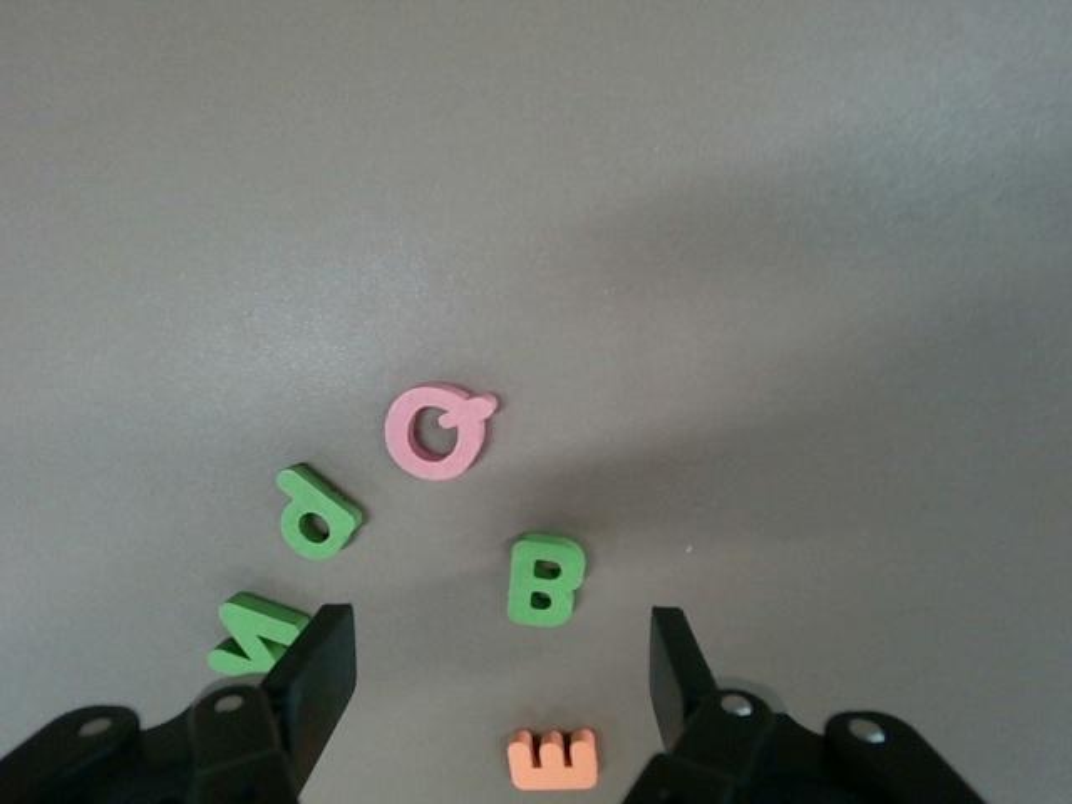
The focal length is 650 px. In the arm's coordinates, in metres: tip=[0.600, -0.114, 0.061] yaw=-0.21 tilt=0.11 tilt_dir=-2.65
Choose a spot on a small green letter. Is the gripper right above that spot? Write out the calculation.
Small green letter: pixel (545, 561)
Spot straight below the gripper: (525, 564)
Error right in the picture ~ 0.006 m
Error up in the picture ~ -0.002 m
Picture right, in the arm's axes = (cos(yaw), sin(yaw)) = (cos(-0.21), sin(-0.21)) = (0.978, -0.208)
Picture up, in the arm's axes = (-sin(yaw), cos(yaw)) = (0.208, 0.978)
Move = error right * picture right + error up * picture up = 0.006 * (0.978, -0.208) + (-0.002) * (0.208, 0.978) = (0.005, -0.003) m
Goal = tip + move = (0.600, -0.114) + (0.005, -0.003) = (0.605, -0.117) m
Distance to move = sqrt(0.005**2 + (-0.003)**2) = 0.006 m
Lined up (within 0.02 m)? 0.006 < 0.02, so yes
